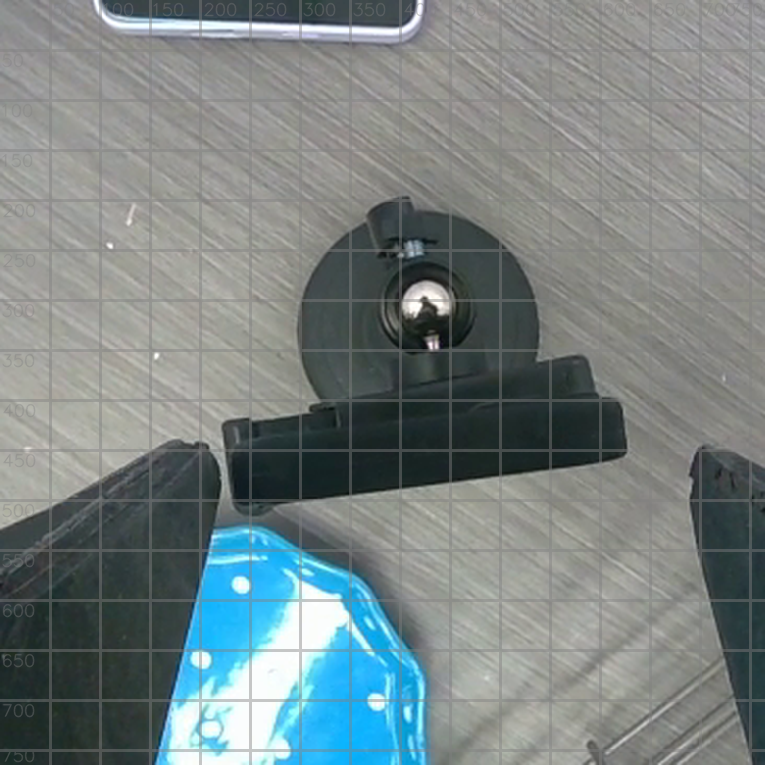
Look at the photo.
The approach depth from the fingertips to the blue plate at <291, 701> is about 4.3 cm.
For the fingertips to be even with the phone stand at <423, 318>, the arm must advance 6.9 cm.
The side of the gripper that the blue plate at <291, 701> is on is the left.
